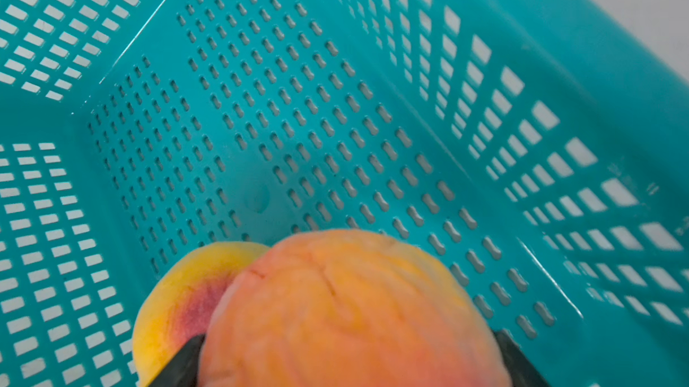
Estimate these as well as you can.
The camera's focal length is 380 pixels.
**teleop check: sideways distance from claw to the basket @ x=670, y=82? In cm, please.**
Probably 5.5 cm right.

